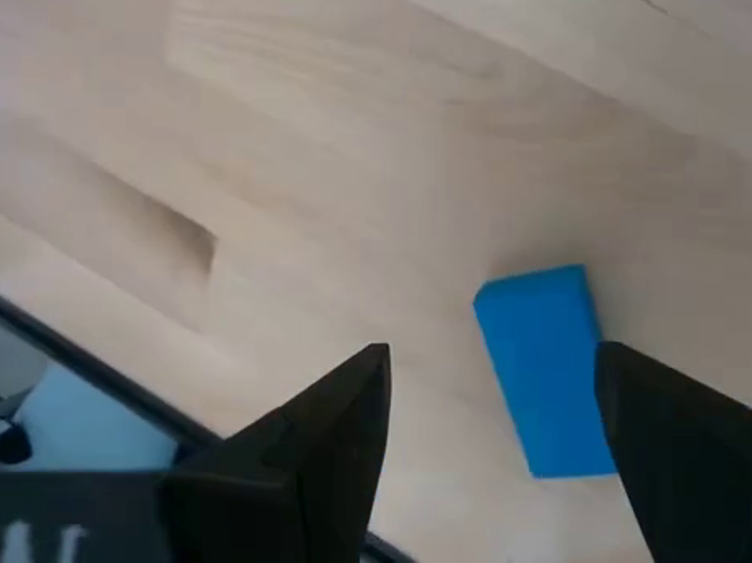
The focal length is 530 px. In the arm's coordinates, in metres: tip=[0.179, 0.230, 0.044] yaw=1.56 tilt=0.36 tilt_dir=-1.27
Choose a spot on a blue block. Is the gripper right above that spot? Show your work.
Blue block: pixel (546, 368)
Where the gripper would land: (520, 293)
Offset right in the picture ≈ 0.008 m
Offset up in the picture ≈ -0.020 m
Picture right, in the arm's axes = (cos(yaw), sin(yaw)) = (cos(1.56), sin(1.56)) = (0.011, 1.000)
Picture up, in the arm's axes = (-sin(yaw), cos(yaw)) = (-1.000, 0.011)
Move = offset right × picture right + offset up × picture up = 0.008 × (0.011, 1.000) + (-0.020) × (-1.000, 0.011) = (0.020, 0.008) m
New position = tip + move = (0.179, 0.230) + (0.020, 0.008) = (0.199, 0.238) m
Distance to move = √(0.020² + 0.008²) = 0.022 m
Lined up (within 0.02 m)? 0.022 ≥ 0.02, so no
